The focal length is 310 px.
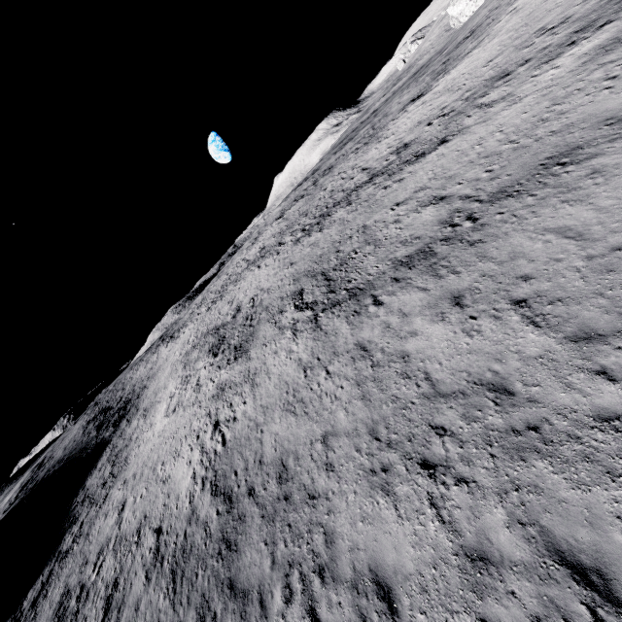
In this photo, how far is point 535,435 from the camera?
7.34 meters

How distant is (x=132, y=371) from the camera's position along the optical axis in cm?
7250

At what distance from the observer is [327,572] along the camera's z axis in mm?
8531

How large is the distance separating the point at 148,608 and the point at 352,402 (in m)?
11.7

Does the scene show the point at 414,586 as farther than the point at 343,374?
No

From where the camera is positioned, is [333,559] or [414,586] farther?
[333,559]

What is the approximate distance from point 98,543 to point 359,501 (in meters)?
21.1

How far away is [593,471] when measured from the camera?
247 inches

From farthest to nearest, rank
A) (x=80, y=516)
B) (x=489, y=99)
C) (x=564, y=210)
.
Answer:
(x=80, y=516), (x=489, y=99), (x=564, y=210)

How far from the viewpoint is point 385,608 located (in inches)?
280

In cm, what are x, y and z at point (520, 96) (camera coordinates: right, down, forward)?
(1230, -1259, 1827)

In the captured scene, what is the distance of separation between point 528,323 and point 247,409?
13.9m

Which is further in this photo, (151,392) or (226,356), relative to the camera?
(151,392)

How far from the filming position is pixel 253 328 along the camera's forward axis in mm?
26281

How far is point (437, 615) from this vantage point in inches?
254

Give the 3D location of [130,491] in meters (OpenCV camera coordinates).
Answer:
(-13.03, 13.03, 22.48)

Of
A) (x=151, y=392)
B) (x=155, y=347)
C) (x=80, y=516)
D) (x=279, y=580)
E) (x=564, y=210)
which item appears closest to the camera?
(x=279, y=580)

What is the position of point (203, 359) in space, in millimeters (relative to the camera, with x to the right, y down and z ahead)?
(-11158, 4998, 32312)

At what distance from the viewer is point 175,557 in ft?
43.8

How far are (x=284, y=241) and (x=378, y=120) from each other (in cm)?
3076

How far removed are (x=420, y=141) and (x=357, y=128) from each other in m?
60.6

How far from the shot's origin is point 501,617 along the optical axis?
5836 millimetres

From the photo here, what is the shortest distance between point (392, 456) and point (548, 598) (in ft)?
14.2
